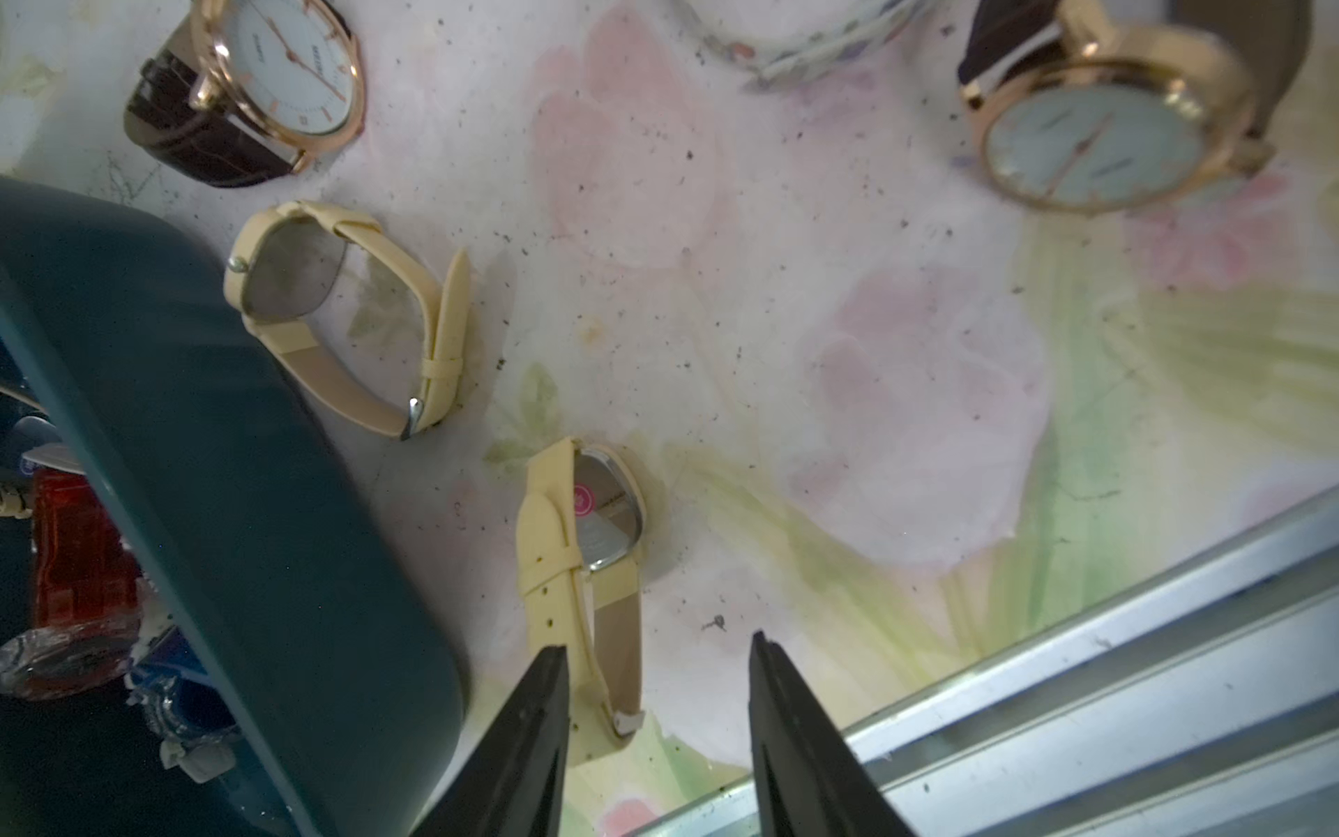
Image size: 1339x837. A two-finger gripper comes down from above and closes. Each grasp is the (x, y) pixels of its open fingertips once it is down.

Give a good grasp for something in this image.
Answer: [[523, 457], [661, 708]]

